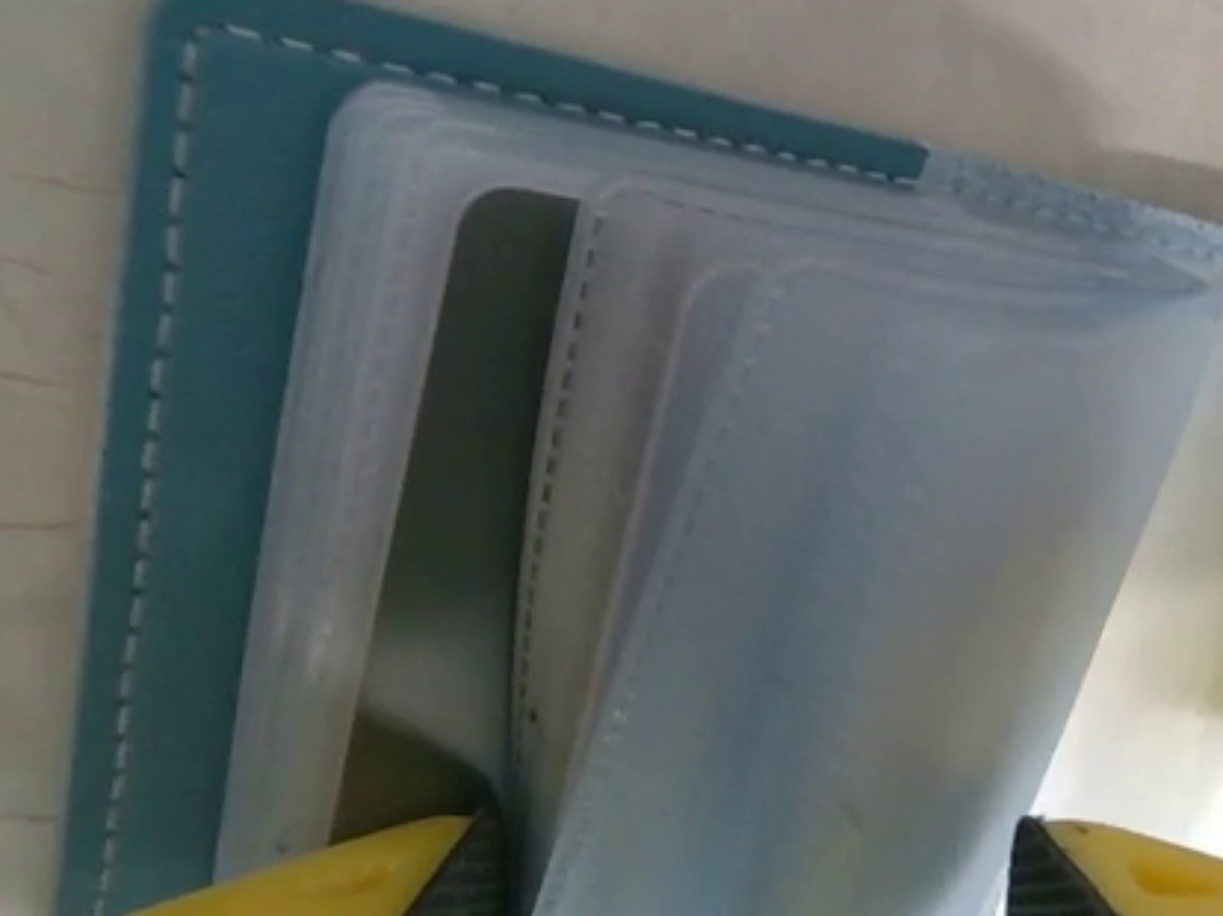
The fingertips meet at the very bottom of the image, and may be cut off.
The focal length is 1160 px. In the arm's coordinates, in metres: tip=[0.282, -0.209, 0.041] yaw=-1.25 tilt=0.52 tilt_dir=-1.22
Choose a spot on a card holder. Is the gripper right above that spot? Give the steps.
Card holder: pixel (267, 409)
Where the gripper would land: (751, 868)
Offset right in the picture ≈ -0.027 m
Offset up in the picture ≈ 0.039 m
Picture right, in the arm's axes = (cos(yaw), sin(yaw)) = (cos(-1.25), sin(-1.25)) = (0.315, -0.949)
Picture up, in the arm's axes = (-sin(yaw), cos(yaw)) = (0.949, 0.315)
Move = offset right * picture right + offset up * picture up = -0.027 * (0.315, -0.949) + 0.039 * (0.949, 0.315) = (0.029, 0.038) m
Target = tip + move = (0.282, -0.209) + (0.029, 0.038) = (0.311, -0.171) m
Length of the move = sqrt(0.029^2 + 0.038^2) = 0.048 m
Lined up (within 0.02 m)? 0.048 >= 0.02, so no
